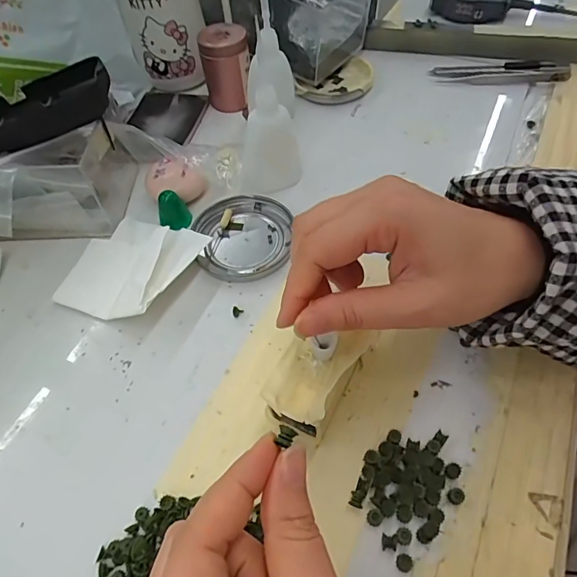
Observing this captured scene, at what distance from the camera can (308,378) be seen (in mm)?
238

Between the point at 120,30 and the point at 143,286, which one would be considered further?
the point at 120,30

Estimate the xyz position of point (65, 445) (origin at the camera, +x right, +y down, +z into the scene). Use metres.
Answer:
(-0.130, 0.091, 0.258)

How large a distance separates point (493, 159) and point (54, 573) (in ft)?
1.37

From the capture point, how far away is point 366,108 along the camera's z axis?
1.390 ft

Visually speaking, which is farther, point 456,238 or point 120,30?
point 120,30

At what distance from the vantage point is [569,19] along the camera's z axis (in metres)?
0.49

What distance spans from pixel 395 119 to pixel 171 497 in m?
0.36

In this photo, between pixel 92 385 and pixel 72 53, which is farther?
pixel 72 53

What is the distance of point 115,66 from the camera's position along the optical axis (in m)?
0.45

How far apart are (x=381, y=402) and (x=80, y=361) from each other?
193 mm

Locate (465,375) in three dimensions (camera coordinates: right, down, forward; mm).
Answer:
(108, 53, 269)

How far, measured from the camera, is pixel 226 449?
249mm

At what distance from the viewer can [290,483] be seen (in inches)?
6.03

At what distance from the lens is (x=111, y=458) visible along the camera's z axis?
25.3 cm

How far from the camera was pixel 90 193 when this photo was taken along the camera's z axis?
1.028 ft

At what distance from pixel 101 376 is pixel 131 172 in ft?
0.61

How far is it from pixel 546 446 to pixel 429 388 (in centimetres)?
6.6

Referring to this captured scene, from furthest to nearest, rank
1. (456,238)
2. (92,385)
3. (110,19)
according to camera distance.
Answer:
(110,19) → (92,385) → (456,238)

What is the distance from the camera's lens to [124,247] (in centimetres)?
33.2

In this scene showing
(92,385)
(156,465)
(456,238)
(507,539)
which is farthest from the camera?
(92,385)

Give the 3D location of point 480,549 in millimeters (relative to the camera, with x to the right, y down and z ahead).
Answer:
(94, 127, 216)

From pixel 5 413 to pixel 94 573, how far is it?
0.12m
